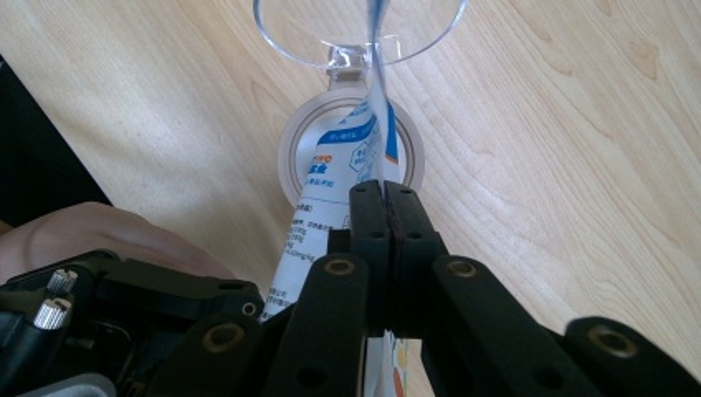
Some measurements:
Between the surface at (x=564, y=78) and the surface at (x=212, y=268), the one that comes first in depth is the surface at (x=212, y=268).
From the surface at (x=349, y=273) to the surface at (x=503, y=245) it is 26 centimetres.
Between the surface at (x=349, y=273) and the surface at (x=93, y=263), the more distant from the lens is the surface at (x=93, y=263).
